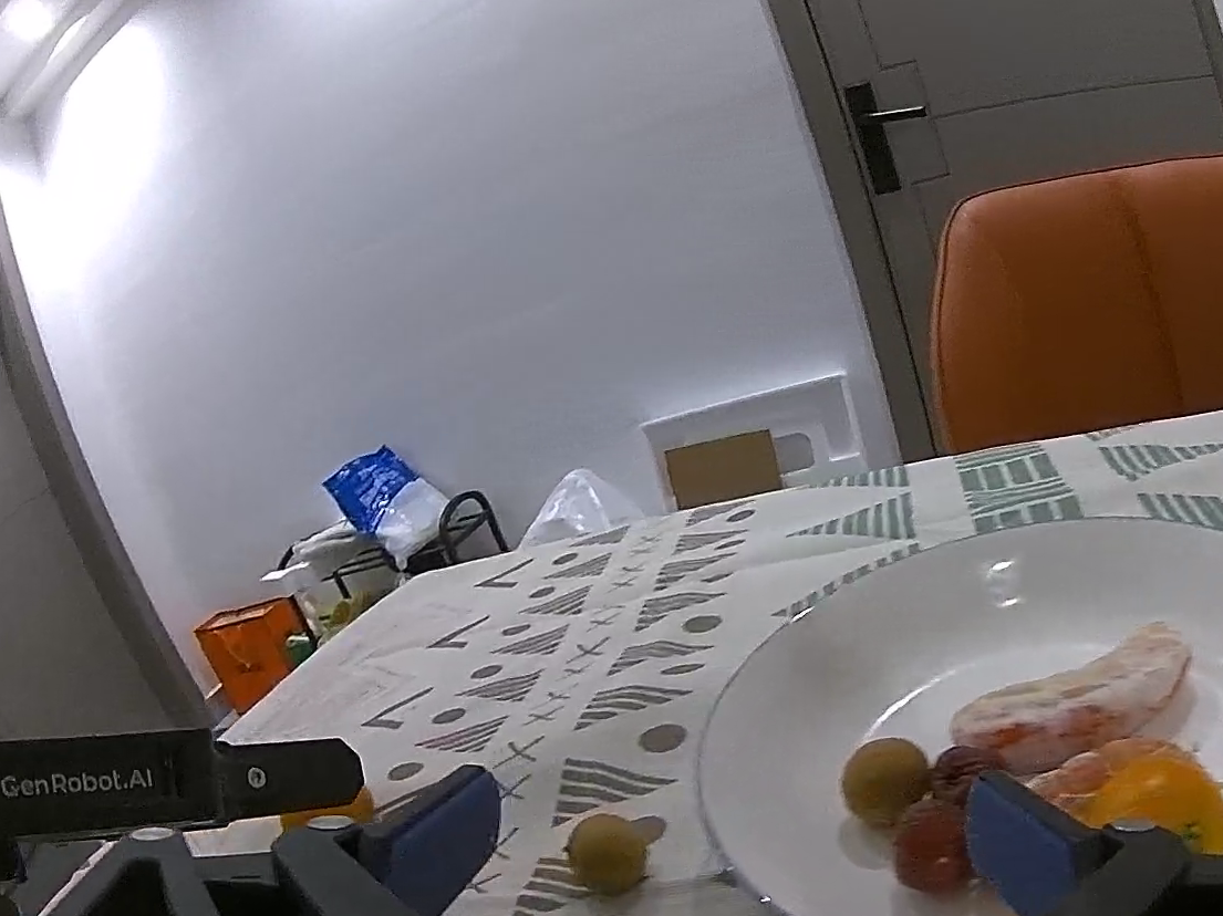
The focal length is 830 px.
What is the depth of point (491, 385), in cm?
190.4
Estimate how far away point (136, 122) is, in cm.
172.1
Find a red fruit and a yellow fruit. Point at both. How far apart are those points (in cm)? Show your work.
Red fruit: pixel (929, 845), depth ≈ 20.7 cm
Yellow fruit: pixel (609, 855), depth ≈ 25.2 cm
Gap in the image plane ≈ 9.3 cm
Depth gap = 25.2 - 20.7 = 4.5 cm
Distance = √(gap in the image plane² + depth gap²) = √(9.3² + 4.5²) = 10.3 cm
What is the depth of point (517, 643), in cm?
46.4
